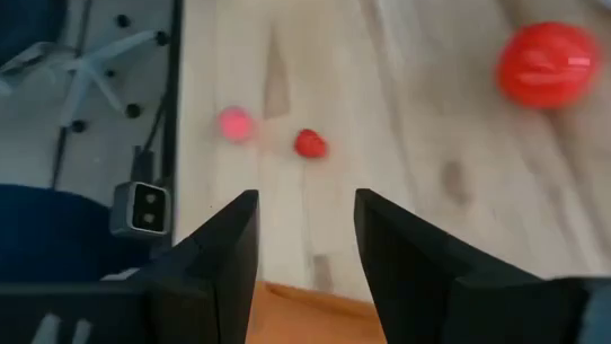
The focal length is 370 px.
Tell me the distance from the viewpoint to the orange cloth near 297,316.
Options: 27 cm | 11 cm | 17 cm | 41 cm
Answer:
27 cm
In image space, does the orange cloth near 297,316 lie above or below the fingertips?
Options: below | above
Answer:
below
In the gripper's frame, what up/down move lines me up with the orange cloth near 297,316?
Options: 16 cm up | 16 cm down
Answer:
16 cm down
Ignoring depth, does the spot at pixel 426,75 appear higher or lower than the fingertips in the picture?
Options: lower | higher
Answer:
higher
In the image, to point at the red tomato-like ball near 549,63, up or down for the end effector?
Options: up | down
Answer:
up
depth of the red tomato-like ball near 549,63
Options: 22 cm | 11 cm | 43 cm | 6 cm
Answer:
22 cm
